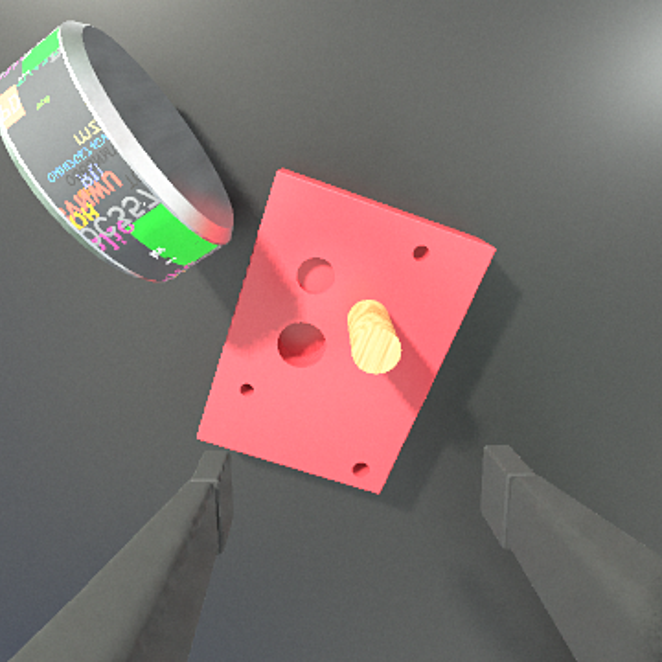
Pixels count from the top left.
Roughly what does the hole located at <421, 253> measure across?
about 0.007 meters
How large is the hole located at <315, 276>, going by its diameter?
about 0.016 meters
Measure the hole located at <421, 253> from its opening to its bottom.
about 0.007 meters
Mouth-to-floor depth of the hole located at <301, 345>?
about 0.014 meters
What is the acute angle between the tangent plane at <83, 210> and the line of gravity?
about 77 degrees
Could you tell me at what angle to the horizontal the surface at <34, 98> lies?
about 30 degrees
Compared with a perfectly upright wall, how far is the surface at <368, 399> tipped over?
about 90 degrees
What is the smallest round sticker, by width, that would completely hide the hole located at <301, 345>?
about 0.022 meters
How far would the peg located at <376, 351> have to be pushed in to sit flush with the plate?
about 0.035 meters
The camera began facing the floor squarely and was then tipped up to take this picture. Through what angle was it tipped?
about 20 degrees
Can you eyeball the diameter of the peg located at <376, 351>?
about 0.018 meters
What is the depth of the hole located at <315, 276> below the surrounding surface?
about 0.005 meters
